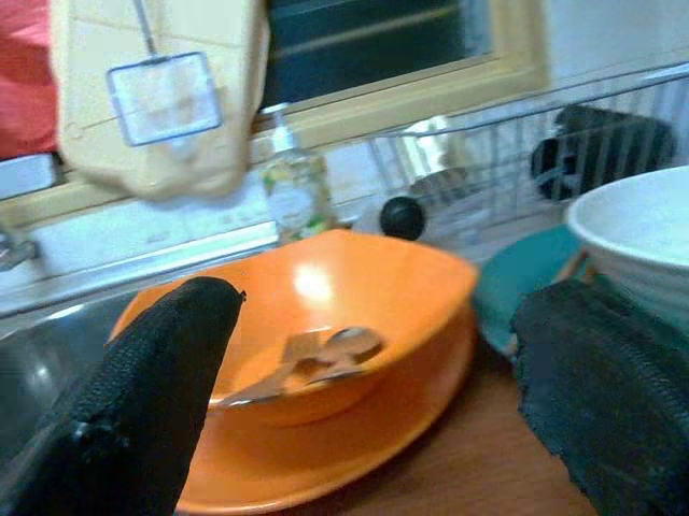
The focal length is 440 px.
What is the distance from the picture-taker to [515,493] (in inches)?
6.56

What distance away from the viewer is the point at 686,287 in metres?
0.17

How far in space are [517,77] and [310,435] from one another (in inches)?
24.63

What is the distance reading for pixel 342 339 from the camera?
28.6cm

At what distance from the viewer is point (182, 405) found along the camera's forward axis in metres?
0.07

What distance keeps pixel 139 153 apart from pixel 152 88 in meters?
0.10

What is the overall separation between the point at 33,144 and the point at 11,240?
0.15 m

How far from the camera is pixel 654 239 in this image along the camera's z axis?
25.9 centimetres

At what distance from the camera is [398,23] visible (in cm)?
68.5

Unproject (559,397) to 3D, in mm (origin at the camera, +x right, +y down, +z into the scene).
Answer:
(40, 27, 81)

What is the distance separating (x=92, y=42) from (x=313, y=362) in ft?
1.90

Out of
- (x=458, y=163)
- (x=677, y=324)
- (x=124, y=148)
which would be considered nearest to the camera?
(x=677, y=324)

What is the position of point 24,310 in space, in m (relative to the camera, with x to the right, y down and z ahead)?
(-0.475, 0.086, 0.635)

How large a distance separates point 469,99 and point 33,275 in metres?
0.72

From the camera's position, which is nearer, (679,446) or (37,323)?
(679,446)

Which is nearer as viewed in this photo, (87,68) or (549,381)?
(549,381)

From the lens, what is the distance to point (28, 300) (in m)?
0.64

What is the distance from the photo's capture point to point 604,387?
0.228ft

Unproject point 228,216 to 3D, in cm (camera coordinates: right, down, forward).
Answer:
(-18.0, -5.5, 66.5)

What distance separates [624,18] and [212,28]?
1.960 ft

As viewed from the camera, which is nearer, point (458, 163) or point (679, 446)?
point (679, 446)

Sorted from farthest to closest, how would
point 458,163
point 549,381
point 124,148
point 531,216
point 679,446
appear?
point 124,148 → point 458,163 → point 531,216 → point 549,381 → point 679,446

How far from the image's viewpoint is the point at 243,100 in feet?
2.03
